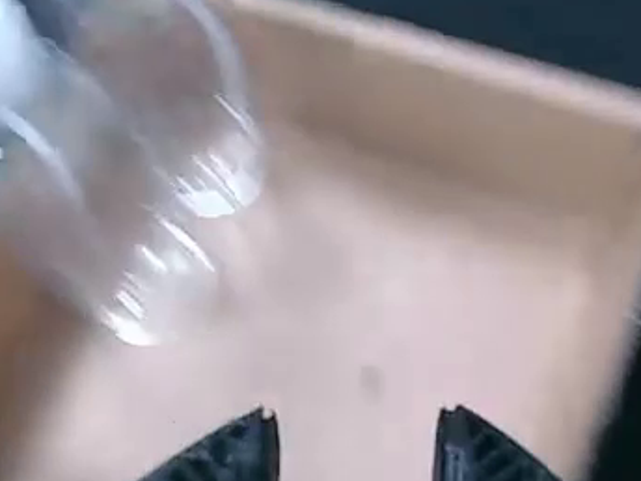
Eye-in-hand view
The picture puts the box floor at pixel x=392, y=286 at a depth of 237 millimeters.
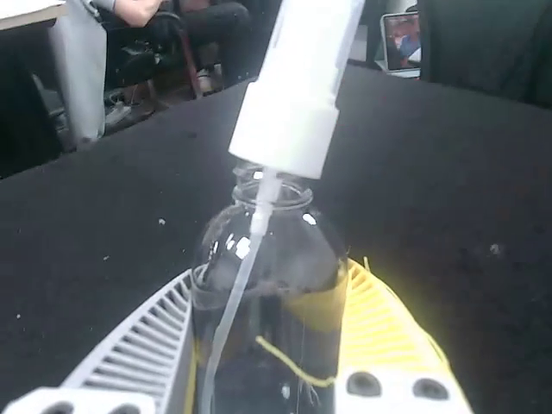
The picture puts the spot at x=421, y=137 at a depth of 337 millimeters.
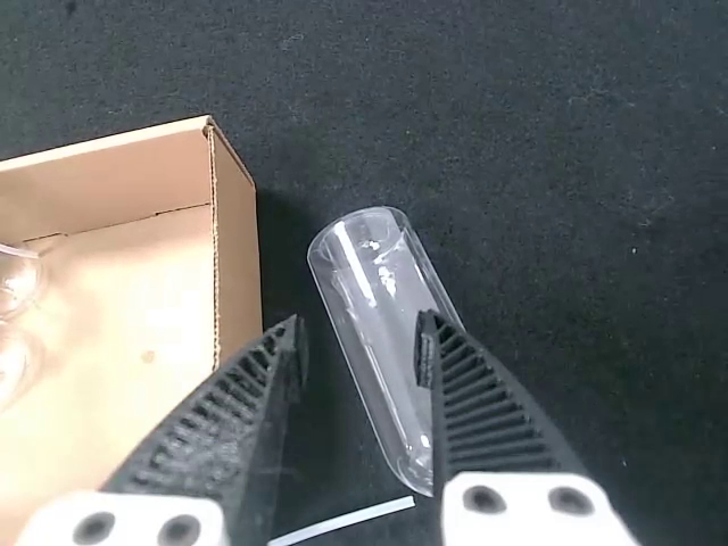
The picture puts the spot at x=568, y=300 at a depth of 194 millimeters.
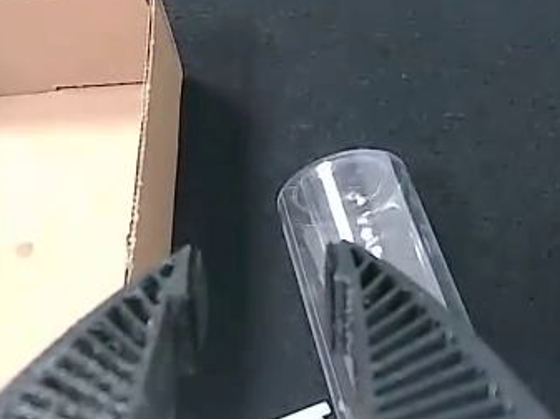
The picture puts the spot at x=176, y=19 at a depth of 302 millimeters.
